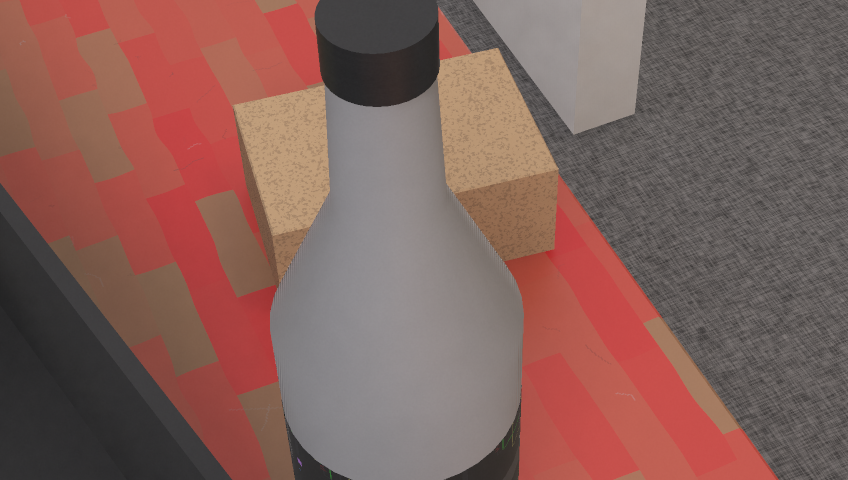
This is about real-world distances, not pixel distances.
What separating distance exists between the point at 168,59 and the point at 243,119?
0.133m

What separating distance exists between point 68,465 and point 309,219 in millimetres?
146

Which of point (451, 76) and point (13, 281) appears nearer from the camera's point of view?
point (13, 281)

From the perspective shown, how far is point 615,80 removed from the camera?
1943 millimetres

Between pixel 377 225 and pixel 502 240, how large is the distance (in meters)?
0.302

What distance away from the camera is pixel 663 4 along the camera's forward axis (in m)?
2.164

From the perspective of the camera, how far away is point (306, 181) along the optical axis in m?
0.666

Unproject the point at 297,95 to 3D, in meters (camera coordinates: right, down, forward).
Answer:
(-0.060, -0.068, 0.704)

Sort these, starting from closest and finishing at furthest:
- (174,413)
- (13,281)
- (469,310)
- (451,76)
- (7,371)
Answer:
(469,310) < (174,413) < (13,281) < (7,371) < (451,76)

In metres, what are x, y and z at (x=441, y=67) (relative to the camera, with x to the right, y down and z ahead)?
(0.008, -0.083, 0.714)

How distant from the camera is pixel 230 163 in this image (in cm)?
75.4

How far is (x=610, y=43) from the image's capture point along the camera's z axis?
1.890 meters

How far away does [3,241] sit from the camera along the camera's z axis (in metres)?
0.596

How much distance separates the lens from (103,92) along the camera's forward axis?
0.792 m

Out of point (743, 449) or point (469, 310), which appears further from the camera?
point (743, 449)

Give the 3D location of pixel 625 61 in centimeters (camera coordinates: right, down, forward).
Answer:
(26.0, -23.0, 192.6)

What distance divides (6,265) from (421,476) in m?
0.252

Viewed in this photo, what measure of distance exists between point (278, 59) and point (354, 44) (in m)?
0.460

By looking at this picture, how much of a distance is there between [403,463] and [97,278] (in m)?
0.309

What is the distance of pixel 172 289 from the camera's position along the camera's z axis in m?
0.699

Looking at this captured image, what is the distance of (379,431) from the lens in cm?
42.7

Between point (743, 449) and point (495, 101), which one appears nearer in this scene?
point (743, 449)

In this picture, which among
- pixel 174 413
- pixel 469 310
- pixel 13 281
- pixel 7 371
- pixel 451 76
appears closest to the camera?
pixel 469 310
